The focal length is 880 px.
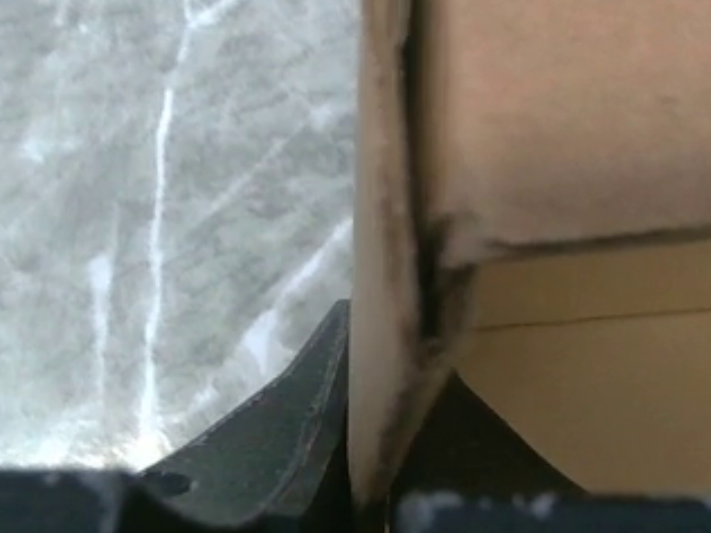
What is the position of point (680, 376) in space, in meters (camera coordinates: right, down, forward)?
(0.084, 0.028, 0.223)

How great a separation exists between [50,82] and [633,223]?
0.683 ft

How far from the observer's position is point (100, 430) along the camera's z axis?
0.214 m

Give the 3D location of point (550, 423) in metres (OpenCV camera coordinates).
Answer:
(0.050, 0.040, 0.222)

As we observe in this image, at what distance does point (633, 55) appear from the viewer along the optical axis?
6.4 cm

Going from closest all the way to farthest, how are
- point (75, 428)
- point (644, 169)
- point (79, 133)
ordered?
point (644, 169)
point (75, 428)
point (79, 133)

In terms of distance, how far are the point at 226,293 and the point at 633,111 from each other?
17.4 centimetres

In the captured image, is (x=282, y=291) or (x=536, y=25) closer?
(x=536, y=25)

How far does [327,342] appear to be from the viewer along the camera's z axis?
0.125 metres

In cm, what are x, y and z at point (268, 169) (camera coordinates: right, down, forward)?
(-2.3, -2.6, 23.8)

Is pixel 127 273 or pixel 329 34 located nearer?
pixel 127 273

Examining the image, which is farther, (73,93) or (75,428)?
(73,93)

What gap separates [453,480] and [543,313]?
15.3 centimetres

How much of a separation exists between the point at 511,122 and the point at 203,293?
171mm

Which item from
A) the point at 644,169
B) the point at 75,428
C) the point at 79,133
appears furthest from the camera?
the point at 79,133

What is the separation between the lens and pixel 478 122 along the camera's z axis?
64 millimetres

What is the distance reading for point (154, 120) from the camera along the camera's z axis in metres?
0.238

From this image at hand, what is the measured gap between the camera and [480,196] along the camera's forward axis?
0.063 m

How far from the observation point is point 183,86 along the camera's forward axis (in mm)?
242

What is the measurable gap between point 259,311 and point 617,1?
0.171m

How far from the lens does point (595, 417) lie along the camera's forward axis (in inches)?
8.74

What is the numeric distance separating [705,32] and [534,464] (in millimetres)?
43

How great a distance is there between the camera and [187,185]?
234 millimetres
